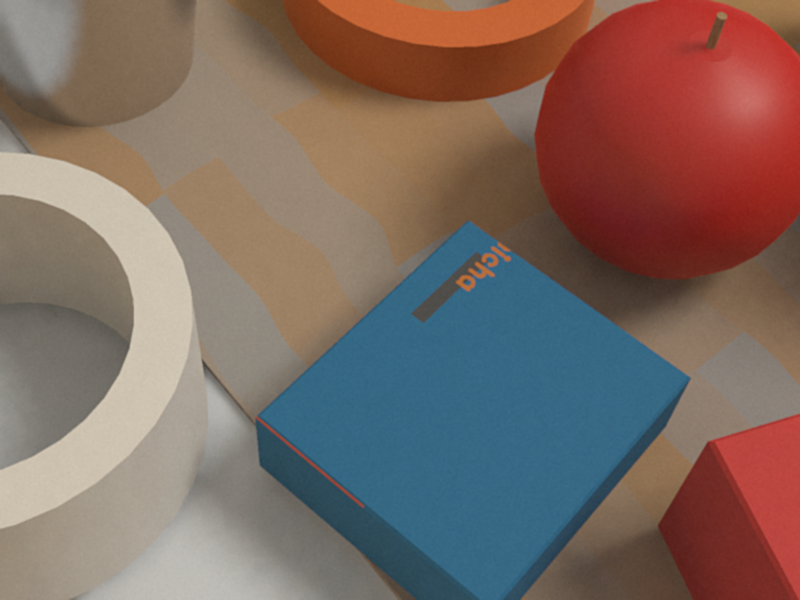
1. Distance of point [368, 473] from camera < 21 cm? Answer yes or no.
No.
2. Which is the more distant of point [770, 19] and point [98, 32]?
Point [770, 19].
3. Find the distance between the box near [468, 423] and the camera. A rough figure will do.
29 cm.
4. What's the depth of point [419, 349] in this frame? A rough figure will do.
30 cm.
5. How far is point [158, 312] from where the picture was taken? A rough figure will do.
28 cm.
